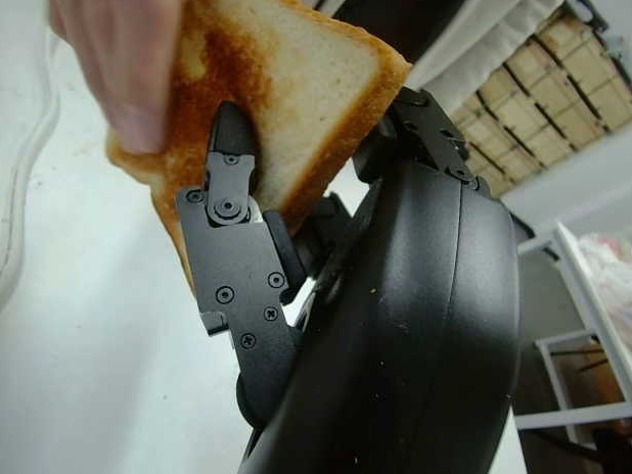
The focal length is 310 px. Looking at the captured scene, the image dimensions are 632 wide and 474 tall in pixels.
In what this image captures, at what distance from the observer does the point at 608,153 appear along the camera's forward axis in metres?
2.35

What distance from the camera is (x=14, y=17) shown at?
0.24m

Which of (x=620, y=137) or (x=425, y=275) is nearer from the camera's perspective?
(x=425, y=275)

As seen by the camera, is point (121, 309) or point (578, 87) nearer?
point (121, 309)

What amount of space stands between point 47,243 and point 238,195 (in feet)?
0.63

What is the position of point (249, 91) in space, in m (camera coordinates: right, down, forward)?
(-0.021, -0.045, 0.093)

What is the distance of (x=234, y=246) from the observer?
0.247ft

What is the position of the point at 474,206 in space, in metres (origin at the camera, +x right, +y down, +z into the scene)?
(0.037, -0.007, 0.073)

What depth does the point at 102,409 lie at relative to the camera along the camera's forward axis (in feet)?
0.58

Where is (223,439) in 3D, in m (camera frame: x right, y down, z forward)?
(-0.063, 0.139, 0.208)

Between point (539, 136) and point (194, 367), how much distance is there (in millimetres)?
2951

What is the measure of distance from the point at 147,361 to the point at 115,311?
4.0cm

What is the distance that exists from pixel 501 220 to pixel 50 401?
0.23m

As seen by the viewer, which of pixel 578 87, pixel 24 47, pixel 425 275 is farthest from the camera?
pixel 578 87

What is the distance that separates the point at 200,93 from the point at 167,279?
17.0 centimetres

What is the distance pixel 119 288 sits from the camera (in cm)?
20.8

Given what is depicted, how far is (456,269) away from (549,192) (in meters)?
3.19

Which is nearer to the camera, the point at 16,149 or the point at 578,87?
the point at 16,149

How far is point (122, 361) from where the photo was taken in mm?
192

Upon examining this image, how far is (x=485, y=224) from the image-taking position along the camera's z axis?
0.07 m

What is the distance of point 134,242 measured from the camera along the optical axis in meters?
0.23

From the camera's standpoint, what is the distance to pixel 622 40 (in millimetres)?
2220

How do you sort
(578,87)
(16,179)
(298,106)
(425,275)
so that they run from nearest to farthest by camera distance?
(425,275), (298,106), (16,179), (578,87)
